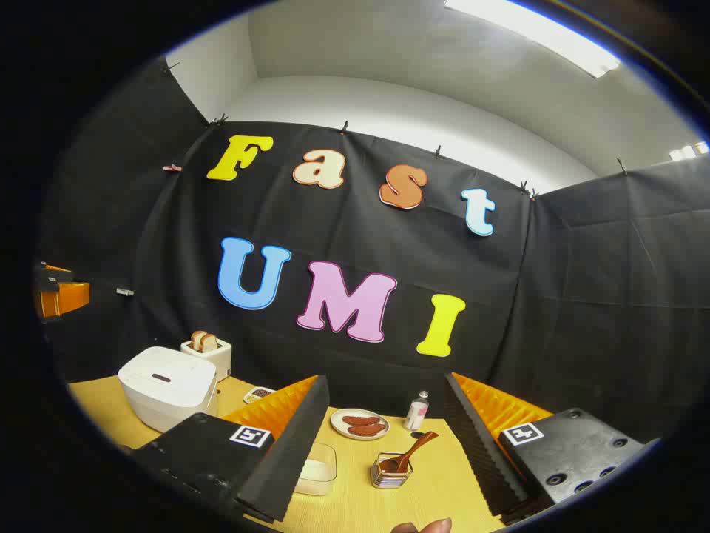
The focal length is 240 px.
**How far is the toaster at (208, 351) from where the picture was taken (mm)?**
687 millimetres.

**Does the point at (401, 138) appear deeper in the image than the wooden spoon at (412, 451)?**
Yep.

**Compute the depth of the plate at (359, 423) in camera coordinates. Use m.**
0.637 metres.

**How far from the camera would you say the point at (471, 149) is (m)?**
1.468 metres.

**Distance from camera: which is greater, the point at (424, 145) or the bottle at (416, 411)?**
The point at (424, 145).

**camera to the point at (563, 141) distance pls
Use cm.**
143.5 centimetres.

